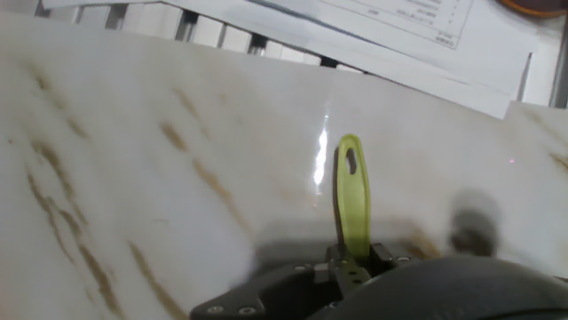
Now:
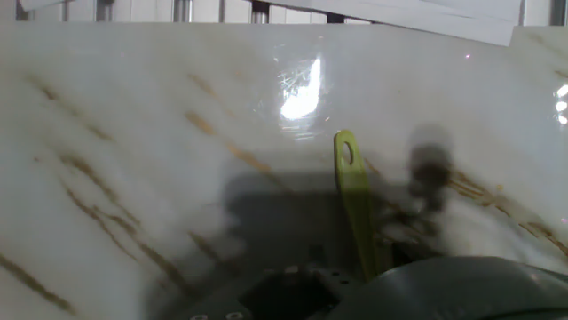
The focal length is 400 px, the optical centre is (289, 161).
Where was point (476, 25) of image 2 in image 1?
[470, 93]
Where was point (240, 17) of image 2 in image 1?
[237, 46]
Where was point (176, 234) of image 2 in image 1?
[120, 245]
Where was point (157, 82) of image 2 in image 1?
[143, 90]
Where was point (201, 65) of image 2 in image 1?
[189, 82]
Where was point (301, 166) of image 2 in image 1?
[265, 200]
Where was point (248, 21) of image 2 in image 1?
[244, 51]
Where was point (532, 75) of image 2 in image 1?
[527, 154]
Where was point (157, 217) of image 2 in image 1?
[106, 223]
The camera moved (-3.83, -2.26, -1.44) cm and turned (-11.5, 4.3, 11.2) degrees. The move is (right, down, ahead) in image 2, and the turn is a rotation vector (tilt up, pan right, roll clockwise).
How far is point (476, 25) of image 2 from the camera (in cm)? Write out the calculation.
Same point in image 1: (470, 93)
Lens distortion: small
With the camera's turn undone = (470, 93) rotated by (11.5, -4.3, -11.2) degrees = (420, -23)
Shift in x = 420 - 476 = -56 px
Pixels from centre = 420 - 289 = 131 px
Depth = (focal length · move right - pixels from centre · move ahead) / shift = (400 · (-3.83) - 131 · (-1.44)) / (-56) = (-1532 - (-188.64)) / (-56) = -1343.36 / (-56) = 24.0 cm
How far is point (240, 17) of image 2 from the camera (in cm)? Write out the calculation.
Same point in image 1: (237, 46)
Lens distortion: small
With the camera's turn undone = (237, 46) rotated by (11.5, -4.3, -11.2) degrees = (169, -33)
Shift in x = 169 - 240 = -71 px
Pixels from centre = 169 - 289 = -120 px
Depth = (focal length · move right - pixels from centre · move ahead) / shift = (400 · (-3.83) - (-120) · (-1.44)) / (-71) = (-1532 - 172.8) / (-71) = -1704.8 / (-71) = 24.0 cm
